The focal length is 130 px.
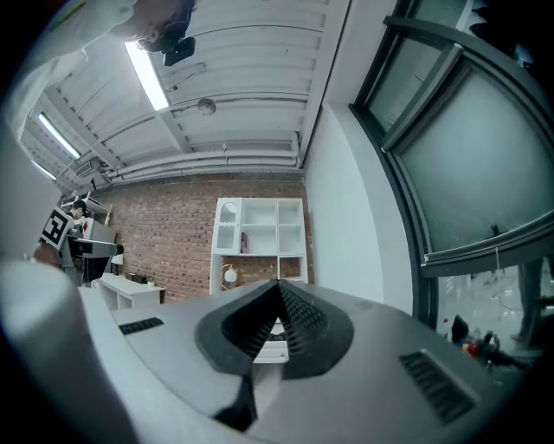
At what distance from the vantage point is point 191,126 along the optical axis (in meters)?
1.450

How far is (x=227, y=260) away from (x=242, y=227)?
1.711 ft

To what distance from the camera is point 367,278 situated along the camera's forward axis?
618 mm

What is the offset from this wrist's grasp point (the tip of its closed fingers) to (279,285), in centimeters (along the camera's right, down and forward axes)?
(0.6, 0.4, -0.6)

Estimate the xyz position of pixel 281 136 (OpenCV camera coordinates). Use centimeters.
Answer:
(1.7, -122.8, 180.8)

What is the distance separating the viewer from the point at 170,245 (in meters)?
1.545

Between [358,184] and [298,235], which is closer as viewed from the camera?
[358,184]

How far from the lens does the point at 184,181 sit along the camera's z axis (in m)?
1.903

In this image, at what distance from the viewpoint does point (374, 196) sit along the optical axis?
654 millimetres

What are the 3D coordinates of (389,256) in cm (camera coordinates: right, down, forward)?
(56.1, 20.3, 54.5)

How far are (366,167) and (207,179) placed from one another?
2.157 meters

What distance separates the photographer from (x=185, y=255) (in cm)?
152.6

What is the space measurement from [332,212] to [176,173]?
96.17 inches

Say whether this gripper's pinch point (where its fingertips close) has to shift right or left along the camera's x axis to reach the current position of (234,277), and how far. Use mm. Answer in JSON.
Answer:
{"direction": "left", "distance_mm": 499}

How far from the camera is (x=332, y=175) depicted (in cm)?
108.4

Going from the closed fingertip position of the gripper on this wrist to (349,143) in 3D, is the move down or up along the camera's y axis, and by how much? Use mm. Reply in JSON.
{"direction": "up", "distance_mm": 572}

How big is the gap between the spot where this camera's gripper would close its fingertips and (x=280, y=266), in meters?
1.594

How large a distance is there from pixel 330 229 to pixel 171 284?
213.6cm

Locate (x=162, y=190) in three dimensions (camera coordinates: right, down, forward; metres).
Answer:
(-2.105, -0.474, 1.824)

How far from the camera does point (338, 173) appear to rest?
97.3 cm

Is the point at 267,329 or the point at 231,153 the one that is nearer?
the point at 267,329

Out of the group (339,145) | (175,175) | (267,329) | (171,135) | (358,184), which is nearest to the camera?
(267,329)

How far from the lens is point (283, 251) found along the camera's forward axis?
157.2 cm

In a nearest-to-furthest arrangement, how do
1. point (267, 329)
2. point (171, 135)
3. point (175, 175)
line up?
point (267, 329)
point (171, 135)
point (175, 175)

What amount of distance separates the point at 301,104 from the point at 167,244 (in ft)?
8.698

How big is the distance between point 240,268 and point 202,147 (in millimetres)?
2022

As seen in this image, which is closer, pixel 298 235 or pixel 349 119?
pixel 349 119
